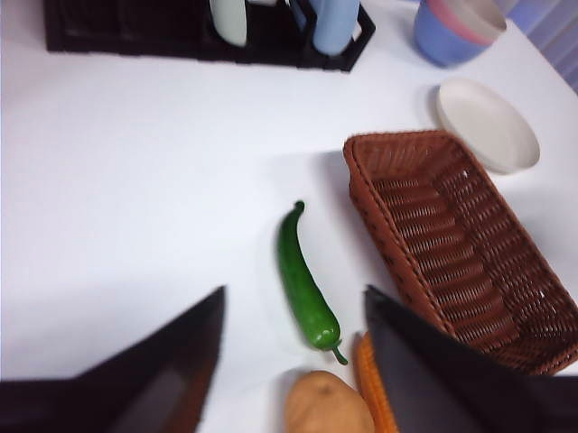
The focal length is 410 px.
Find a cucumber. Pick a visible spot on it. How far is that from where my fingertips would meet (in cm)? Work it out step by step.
Where the fingertips would meet: pixel (295, 299), depth ~ 13.3 cm
Cucumber: pixel (302, 283), depth ~ 37.0 cm
Ahead = object depth - fingertip depth = 37.0 - 13.3 = 23.7 cm
Right of the fingertips ~ 0.7 cm
Down from the fingertips ~ 3.3 cm
Total distance = sqrt(ahead**2 + right**2 + down**2) = sqrt(23.7**2 + 0.7**2 + 3.3**2) = 23.9 cm
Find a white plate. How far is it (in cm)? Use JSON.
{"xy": [488, 122], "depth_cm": 70.5}
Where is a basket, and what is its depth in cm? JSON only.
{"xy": [461, 253], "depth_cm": 47.7}
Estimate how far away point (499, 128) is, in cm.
70.8
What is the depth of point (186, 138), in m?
0.444
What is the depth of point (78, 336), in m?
0.309
